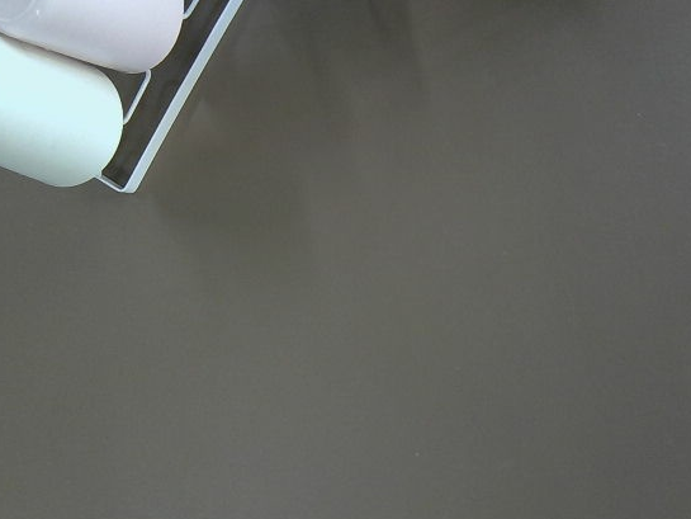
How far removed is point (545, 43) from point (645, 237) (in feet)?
0.47

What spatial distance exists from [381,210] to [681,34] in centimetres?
22.2

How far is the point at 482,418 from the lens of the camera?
39.7cm

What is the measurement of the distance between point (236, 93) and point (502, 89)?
7.31 inches

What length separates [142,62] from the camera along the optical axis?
33.7 centimetres

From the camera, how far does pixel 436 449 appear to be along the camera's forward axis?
1.320 ft

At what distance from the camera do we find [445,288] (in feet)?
1.31

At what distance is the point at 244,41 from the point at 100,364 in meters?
0.26

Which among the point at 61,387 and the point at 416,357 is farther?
the point at 61,387

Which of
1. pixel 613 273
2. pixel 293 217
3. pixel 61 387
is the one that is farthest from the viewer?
pixel 61 387

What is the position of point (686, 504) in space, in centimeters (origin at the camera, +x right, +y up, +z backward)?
(21.8, -15.6, -37.5)

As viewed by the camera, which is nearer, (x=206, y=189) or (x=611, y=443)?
(x=611, y=443)

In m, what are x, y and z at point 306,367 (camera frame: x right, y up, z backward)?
(-0.028, -0.076, -0.417)

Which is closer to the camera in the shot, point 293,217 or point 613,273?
point 613,273

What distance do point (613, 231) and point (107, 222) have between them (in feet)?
1.17

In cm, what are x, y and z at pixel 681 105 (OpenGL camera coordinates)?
(21.4, 9.8, -37.1)

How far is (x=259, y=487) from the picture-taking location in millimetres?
424

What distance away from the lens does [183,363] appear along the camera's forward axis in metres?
0.43

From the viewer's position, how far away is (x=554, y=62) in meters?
0.38

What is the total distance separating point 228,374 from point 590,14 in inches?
13.65

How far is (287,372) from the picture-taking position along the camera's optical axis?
1.376 feet

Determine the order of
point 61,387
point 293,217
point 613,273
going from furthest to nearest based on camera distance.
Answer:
point 61,387, point 293,217, point 613,273

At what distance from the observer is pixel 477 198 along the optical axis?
0.39 metres
